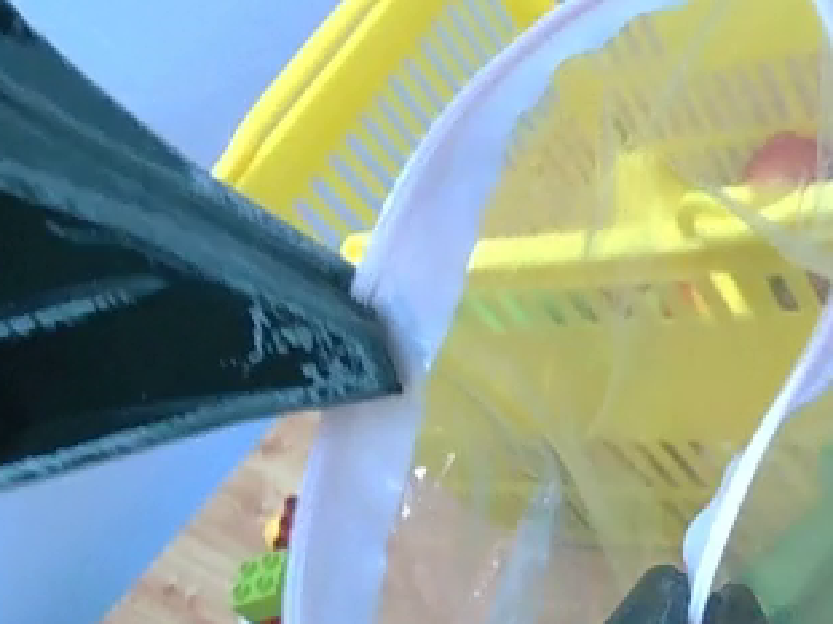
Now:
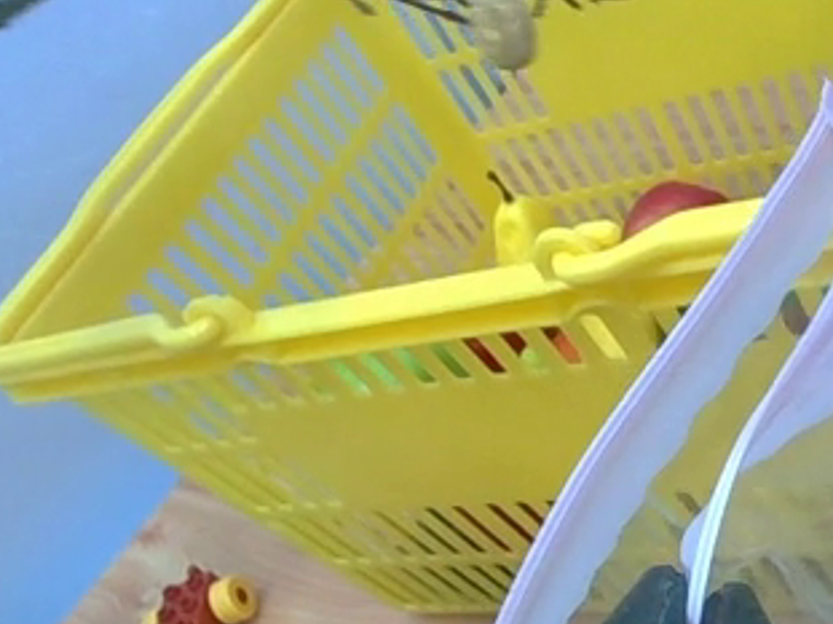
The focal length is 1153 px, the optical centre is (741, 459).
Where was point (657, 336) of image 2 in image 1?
[784, 296]
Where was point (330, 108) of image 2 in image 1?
[465, 49]
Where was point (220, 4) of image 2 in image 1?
out of view
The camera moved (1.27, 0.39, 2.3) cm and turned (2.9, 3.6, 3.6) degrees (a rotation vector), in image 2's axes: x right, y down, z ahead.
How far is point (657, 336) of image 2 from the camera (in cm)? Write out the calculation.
Same point in image 1: (784, 296)
Lens distortion: small
With the camera's turn undone = (784, 296) rotated by (-2.9, -3.6, -3.6) degrees = (703, 355)
Shift in x = 703 - 657 = 46 px
Pixels from centre = 703 - 741 = -38 px
Depth = (focal length * move right - pixels from centre * move ahead) / shift = (1153 * 1.27 - (-38) * 2.3) / 46 = (1464.31 - (-87.4)) / 46 = 1551.71 / 46 = 33.7 cm
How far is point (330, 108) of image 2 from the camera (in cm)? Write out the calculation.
Same point in image 1: (465, 49)
Lens distortion: small
With the camera's turn undone = (465, 49) rotated by (-2.9, -3.6, -3.6) degrees = (369, 127)
Shift in x = 369 - 330 = 39 px
Pixels from centre = 369 - 741 = -372 px
Depth = (focal length * move right - pixels from centre * move ahead) / shift = (1153 * 1.27 - (-372) * 2.3) / 39 = (1464.31 - (-855.6)) / 39 = 2319.91 / 39 = 59.5 cm
